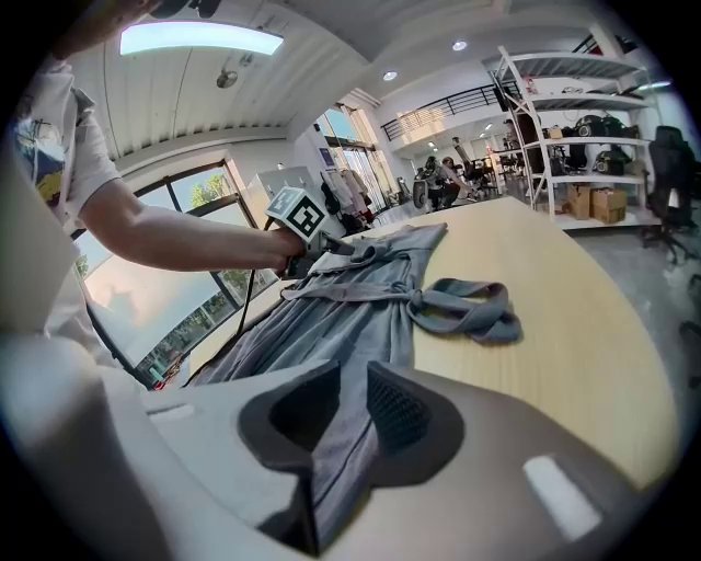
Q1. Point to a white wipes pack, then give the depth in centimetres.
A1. I can't answer that: there isn't a white wipes pack in the photo.

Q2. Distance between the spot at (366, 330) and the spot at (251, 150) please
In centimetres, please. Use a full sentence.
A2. The straight-line distance between the spot at (366, 330) and the spot at (251, 150) is 320.6 cm.

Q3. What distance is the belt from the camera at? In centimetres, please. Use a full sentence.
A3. Seen from the camera, the belt lies at a depth of 16.1 cm.

